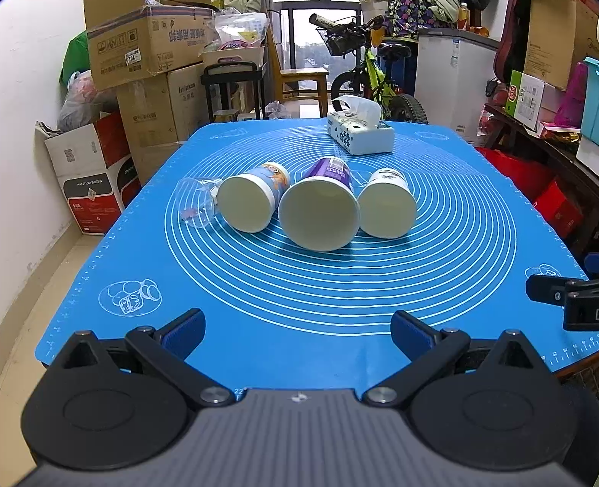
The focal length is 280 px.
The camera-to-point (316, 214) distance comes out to 27.4 cm.
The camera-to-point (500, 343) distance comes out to 7.2 cm.
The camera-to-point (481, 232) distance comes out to 31.6 cm.
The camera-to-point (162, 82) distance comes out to 70.7 cm.
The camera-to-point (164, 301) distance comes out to 24.9 cm.
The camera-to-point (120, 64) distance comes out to 59.4 cm.
